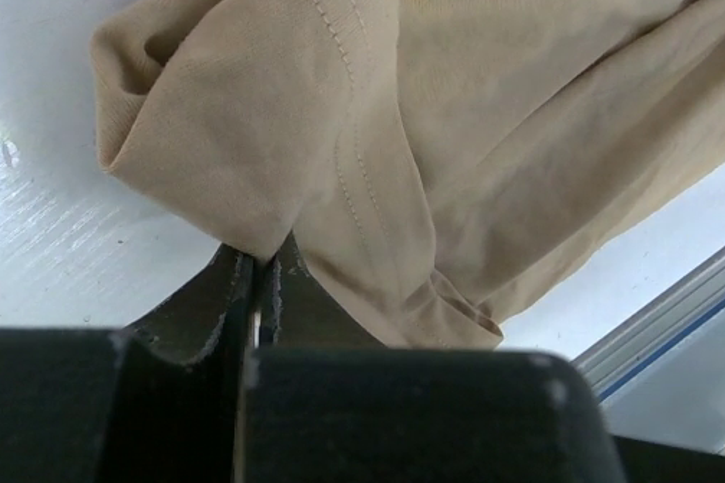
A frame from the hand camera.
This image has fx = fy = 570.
Operator: Horizontal alignment with the large tan t-shirt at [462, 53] requires moving which way, left or right? Reply in plain English.
Robot: Relative to my fingers, the large tan t-shirt is on my right.
Operator: Does the TCP fall short of the large tan t-shirt after 20 mm along its heading? Answer yes or no.
Robot: Yes.
